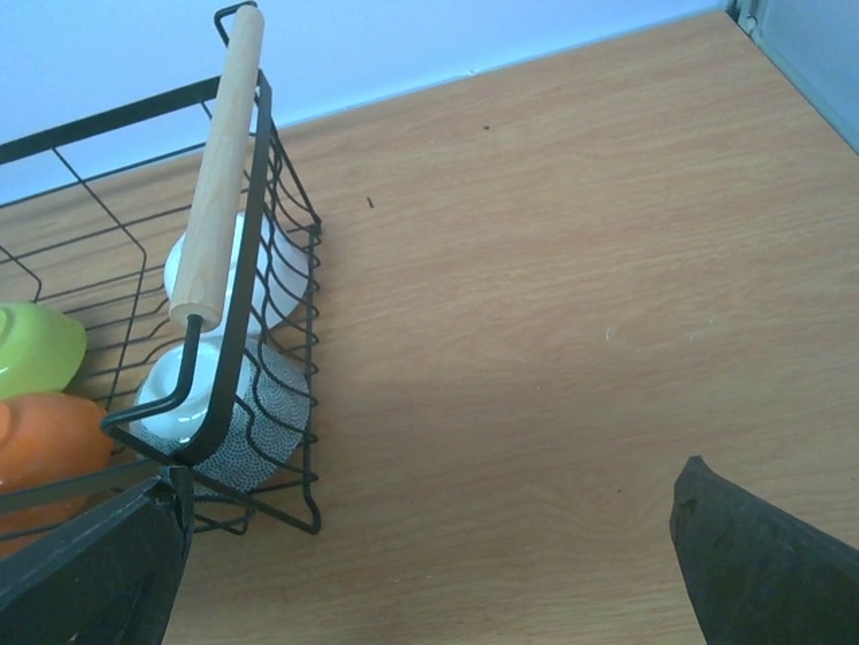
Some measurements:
(1) compared to the green bowl at (43, 343), is the wooden handle at (207, 249) farther from or closer to the camera?
Solution: Closer.
(2) To reach the green bowl at (43, 343), which way would the wooden handle at (207, 249) need to slide across the image, right or left?
Solution: Left.
(3) Which way, left or right, should the green bowl at (43, 343) be dragged across the image to reach the white bowl at (287, 281)?
Solution: Right.
(4) So to get the wooden handle at (207, 249) to the white bowl at (287, 281), are we moving it closer to the camera or farther from the camera?
Solution: Farther.
